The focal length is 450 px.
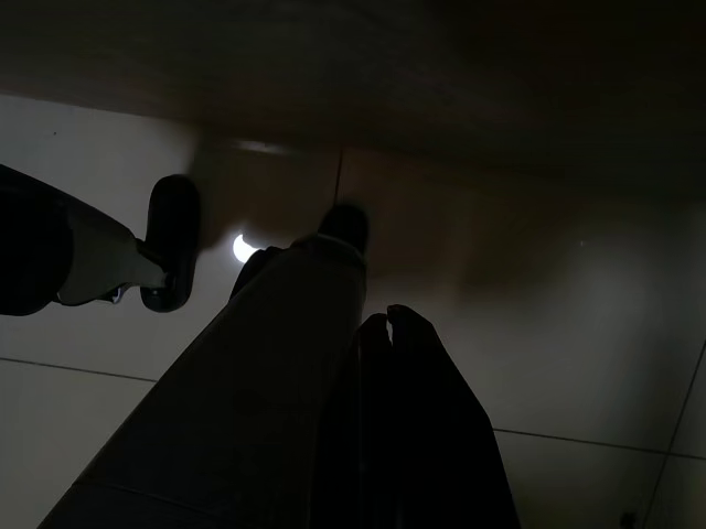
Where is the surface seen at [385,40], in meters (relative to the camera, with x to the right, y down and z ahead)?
(0.013, -0.083, 0.168)

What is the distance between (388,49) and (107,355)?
647 mm

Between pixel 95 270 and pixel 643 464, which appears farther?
pixel 643 464

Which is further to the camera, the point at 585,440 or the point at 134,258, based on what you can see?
the point at 585,440

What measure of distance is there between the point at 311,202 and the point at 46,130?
373 mm

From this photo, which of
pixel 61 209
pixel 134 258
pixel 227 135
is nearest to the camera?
pixel 61 209

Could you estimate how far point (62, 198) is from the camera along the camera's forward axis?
36.0cm

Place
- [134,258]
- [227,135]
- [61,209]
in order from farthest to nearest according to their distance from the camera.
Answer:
[227,135] → [134,258] → [61,209]

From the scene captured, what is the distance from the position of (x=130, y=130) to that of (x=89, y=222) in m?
0.253

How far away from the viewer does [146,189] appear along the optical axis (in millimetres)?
605

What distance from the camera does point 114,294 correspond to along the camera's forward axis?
0.457 meters

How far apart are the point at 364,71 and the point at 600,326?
57.4 cm

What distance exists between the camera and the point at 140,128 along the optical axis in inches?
23.32

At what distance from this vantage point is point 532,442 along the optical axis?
65.6 cm

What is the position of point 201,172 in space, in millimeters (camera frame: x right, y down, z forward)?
(-202, -117, 600)

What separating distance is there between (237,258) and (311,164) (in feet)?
0.543

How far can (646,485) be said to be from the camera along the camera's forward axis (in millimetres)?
667

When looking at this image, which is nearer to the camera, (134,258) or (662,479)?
(134,258)

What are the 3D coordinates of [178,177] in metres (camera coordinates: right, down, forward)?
(-0.232, -0.108, 0.594)

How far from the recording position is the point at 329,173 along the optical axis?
0.592m

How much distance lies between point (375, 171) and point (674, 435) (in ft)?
1.941

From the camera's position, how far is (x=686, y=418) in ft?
2.125

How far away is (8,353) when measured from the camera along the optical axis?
662 mm
